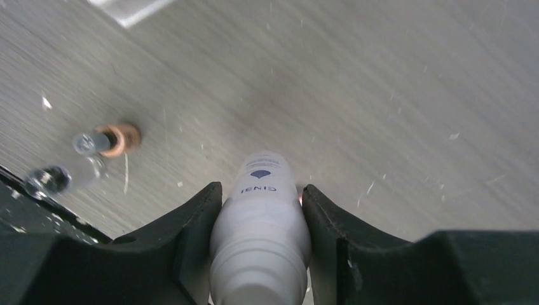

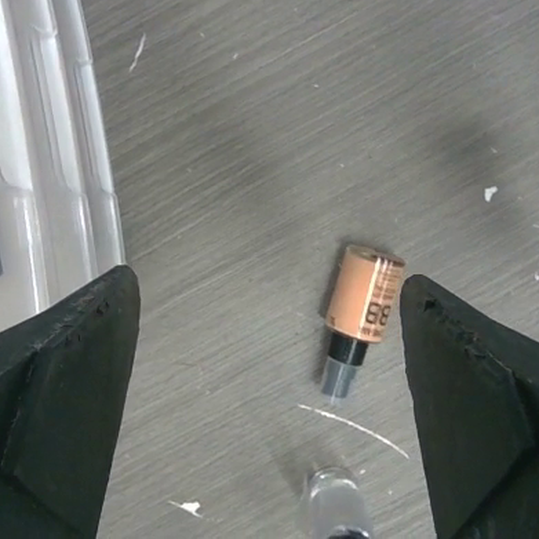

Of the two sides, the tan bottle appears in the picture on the right.
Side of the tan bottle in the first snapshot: left.
